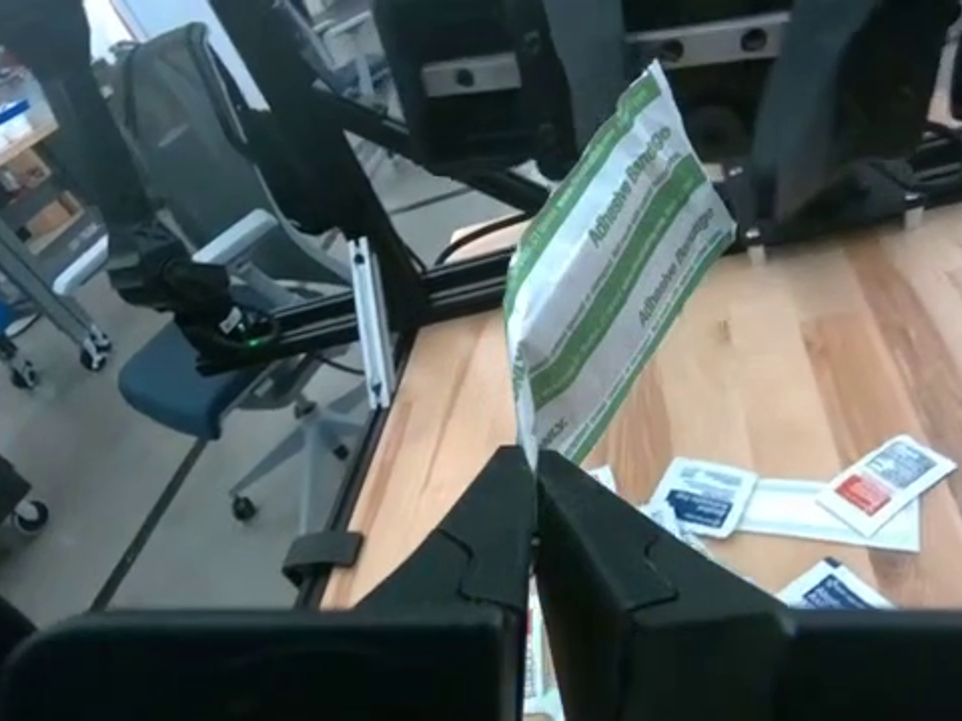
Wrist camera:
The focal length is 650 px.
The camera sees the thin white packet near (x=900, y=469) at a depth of 33 centimetres.
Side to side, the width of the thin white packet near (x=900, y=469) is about 3 centimetres.
